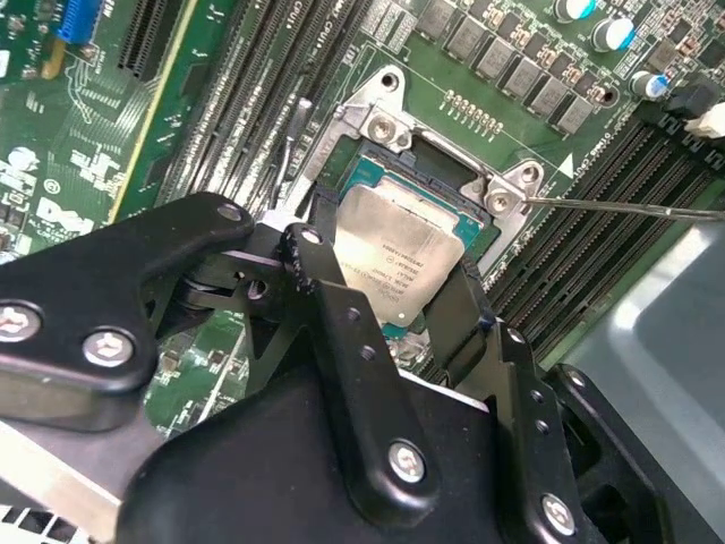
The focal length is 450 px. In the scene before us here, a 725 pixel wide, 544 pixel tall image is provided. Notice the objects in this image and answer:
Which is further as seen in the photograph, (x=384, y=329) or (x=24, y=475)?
(x=384, y=329)

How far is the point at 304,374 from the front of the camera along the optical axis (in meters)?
0.08

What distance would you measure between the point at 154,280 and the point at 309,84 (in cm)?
8.6

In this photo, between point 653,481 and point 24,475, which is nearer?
point 24,475

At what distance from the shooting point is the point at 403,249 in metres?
0.14

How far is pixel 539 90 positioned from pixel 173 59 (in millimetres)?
104

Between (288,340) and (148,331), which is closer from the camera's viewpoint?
(148,331)

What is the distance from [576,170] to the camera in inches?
5.95

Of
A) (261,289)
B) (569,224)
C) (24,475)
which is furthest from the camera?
(569,224)

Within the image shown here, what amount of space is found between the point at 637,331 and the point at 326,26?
0.15 meters

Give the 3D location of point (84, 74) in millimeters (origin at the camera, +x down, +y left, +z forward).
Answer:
(-61, 86, 138)

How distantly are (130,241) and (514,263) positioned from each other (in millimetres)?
130

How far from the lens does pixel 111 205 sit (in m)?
0.16

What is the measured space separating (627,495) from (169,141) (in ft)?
0.49

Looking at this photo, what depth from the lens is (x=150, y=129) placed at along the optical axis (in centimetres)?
11.6

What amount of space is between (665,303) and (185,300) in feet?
0.53

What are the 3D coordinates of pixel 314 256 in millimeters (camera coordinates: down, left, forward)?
(-3, 11, 108)

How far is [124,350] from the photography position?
0.205 ft

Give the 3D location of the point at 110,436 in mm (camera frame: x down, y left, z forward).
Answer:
(23, 34, 61)

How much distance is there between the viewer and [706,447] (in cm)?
12.6

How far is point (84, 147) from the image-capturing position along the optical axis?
14.9cm

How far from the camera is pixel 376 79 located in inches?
5.43

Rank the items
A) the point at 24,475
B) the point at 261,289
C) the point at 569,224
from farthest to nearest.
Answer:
the point at 569,224 → the point at 261,289 → the point at 24,475
